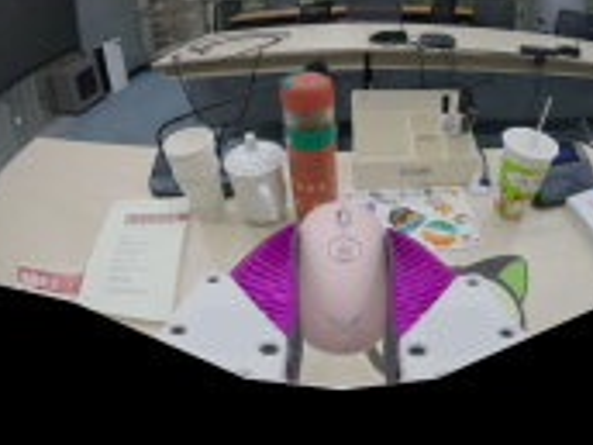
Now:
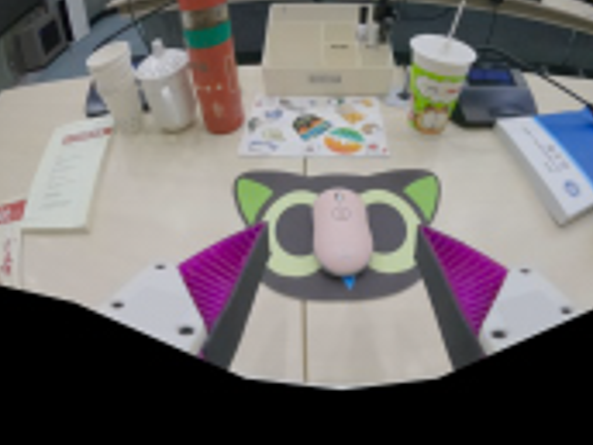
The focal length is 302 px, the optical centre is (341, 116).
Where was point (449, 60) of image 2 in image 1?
[539, 155]
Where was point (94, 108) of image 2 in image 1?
[161, 186]
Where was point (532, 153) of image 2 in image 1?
out of view
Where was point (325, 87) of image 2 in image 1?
[414, 179]
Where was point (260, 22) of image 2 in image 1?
hidden
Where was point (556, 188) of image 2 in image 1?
out of view
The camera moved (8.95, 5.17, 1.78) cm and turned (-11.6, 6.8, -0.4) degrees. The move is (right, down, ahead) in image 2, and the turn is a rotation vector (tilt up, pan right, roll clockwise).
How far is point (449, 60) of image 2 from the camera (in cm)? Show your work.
Match in image 1: (539, 155)
Lens distortion: too large to triangulate
Depth ≈ 36.1 cm
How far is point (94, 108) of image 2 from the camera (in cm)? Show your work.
Match in image 1: (161, 186)
Lens distortion: too large to triangulate
Depth ≈ 43.2 cm
